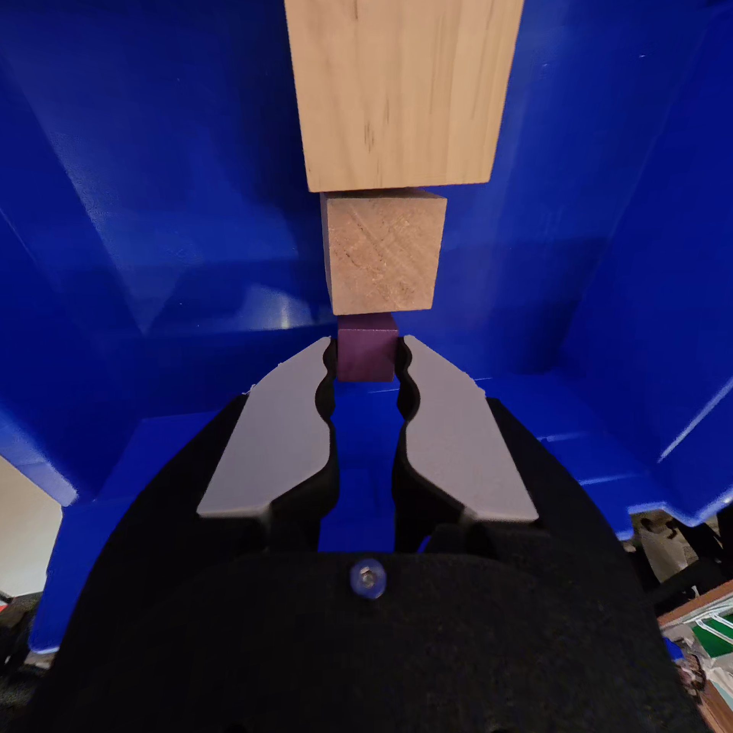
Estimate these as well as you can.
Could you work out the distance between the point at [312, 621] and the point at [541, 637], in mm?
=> Roughly 33 millimeters.
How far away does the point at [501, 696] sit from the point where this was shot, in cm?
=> Maybe 3.8 centimeters.
